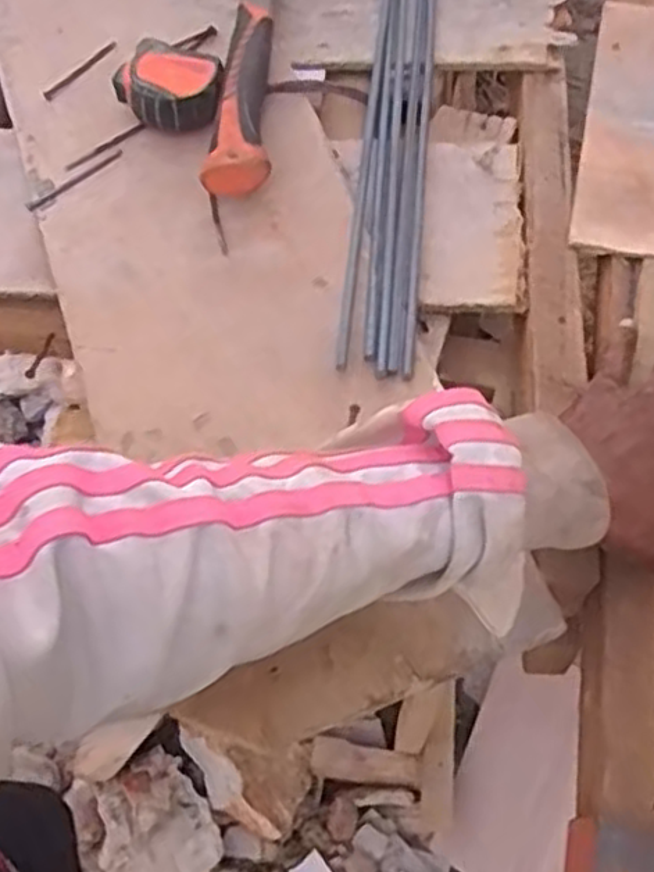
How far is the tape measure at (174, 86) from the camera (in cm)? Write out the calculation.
Edge pixels: (112, 76), (217, 105)
True size ≈ 7.7 cm
Apparent size = √((217 − 112)² + (105 − 76)²) = 109 px
Focal length ≈ 860 px
Distance from the camera = focal length × true size ÷ apparent size = 860 × 7.7 ÷ 109 = 60.8 cm
